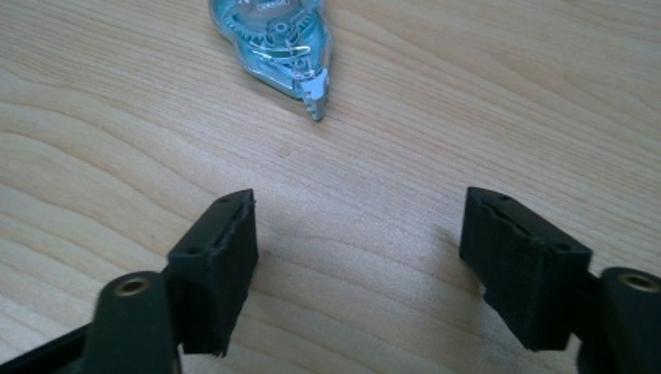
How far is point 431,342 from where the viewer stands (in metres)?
0.099

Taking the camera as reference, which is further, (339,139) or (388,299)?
(339,139)

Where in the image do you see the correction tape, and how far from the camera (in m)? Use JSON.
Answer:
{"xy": [278, 39], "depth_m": 0.138}

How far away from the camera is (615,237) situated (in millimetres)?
115

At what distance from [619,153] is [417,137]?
7.8cm

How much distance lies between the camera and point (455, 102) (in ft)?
0.462

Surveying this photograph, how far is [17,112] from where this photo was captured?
137 mm

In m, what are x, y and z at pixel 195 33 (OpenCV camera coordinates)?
(-0.064, -0.073, 0.160)

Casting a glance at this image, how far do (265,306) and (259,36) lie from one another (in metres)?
0.105

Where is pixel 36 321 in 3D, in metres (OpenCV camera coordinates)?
(-0.089, 0.041, 0.102)

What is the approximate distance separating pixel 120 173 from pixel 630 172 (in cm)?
19.0

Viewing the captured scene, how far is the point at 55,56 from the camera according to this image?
0.502ft

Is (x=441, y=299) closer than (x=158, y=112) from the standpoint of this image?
Yes

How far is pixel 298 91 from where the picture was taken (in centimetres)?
13.5

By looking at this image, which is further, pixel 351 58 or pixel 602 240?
pixel 351 58

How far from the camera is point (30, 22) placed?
0.539 feet

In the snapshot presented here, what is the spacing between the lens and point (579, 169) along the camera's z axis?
12.6cm

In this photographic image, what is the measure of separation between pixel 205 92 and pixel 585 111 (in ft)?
0.521
